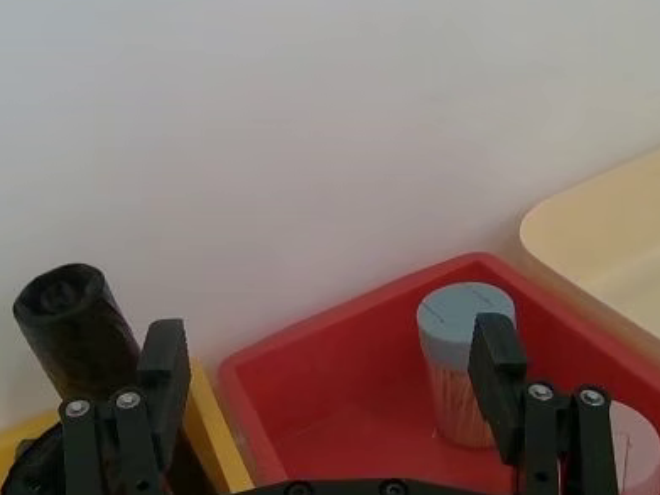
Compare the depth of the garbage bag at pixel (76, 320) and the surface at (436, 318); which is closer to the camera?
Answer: The garbage bag at pixel (76, 320).
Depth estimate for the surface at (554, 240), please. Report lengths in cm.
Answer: Approx. 43.3 centimetres.
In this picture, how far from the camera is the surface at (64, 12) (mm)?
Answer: Approx. 294 millimetres.
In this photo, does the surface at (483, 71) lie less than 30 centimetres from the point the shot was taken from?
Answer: No.
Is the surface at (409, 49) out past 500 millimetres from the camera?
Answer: No.
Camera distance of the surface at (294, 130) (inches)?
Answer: Approx. 14.1 inches.
